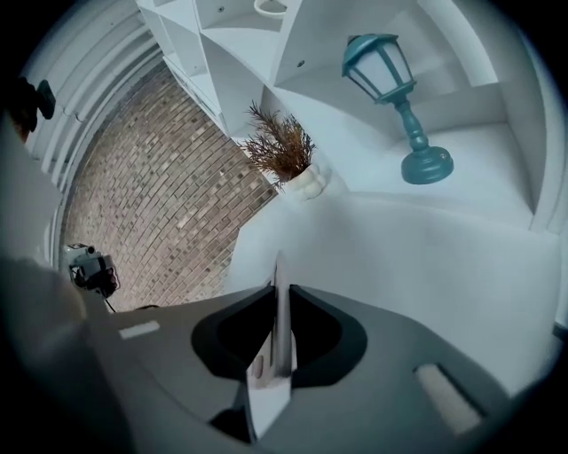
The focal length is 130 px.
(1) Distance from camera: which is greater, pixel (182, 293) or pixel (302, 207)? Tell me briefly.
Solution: Seen from the camera, of pixel (182, 293) and pixel (302, 207) the further one is pixel (182, 293).
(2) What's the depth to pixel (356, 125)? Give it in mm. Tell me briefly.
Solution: Seen from the camera, pixel (356, 125) lies at a depth of 213mm.
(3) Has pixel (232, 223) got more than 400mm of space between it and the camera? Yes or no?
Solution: yes
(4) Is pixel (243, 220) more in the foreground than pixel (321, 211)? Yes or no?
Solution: no
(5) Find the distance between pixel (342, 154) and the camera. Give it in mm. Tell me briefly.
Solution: The distance between the lens and pixel (342, 154) is 224mm.
